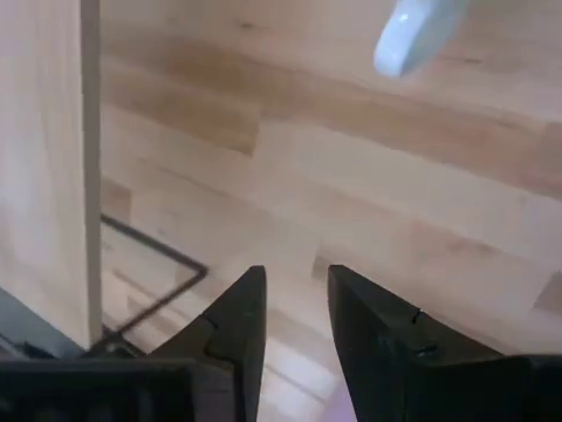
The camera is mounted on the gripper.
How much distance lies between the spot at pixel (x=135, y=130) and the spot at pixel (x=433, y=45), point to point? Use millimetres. Close to 308 mm.
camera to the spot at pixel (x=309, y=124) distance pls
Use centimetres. About 30.3 cm.
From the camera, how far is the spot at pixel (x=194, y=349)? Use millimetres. Around 60 mm.
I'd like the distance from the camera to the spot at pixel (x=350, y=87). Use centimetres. Maybe 28.0 cm.
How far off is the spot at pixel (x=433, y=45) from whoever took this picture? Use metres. Roughly 0.180 m.
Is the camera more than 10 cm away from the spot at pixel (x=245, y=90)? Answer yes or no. Yes.
